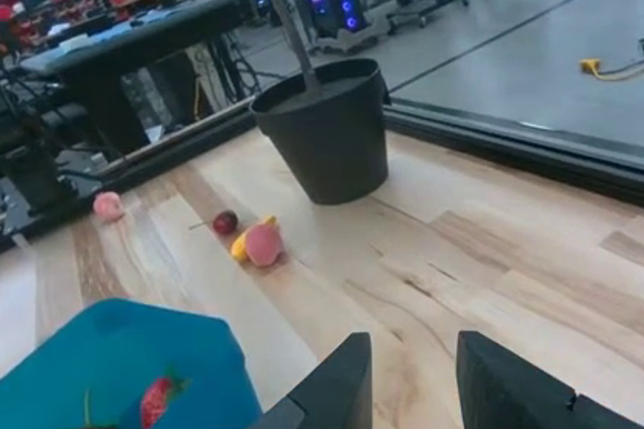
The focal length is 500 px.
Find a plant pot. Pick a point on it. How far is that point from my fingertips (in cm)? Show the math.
Where the fingertips would meet: at (416, 348), depth ≈ 10.9 cm
Plant pot: at (326, 129), depth ≈ 40.9 cm
Ahead = object depth - fingertip depth = 40.9 - 10.9 = 30.0 cm
Right of the fingertips ≈ -4.4 cm
Down from the fingertips ≈ -12.8 cm
Distance = sqrt(ahead^2 + right^2 + down^2) = sqrt(30.0^2 + (-4.4)^2 + (-12.8)^2) = 32.9 cm
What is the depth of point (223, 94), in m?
1.550
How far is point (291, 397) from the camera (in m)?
0.074
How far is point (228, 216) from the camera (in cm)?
47.7
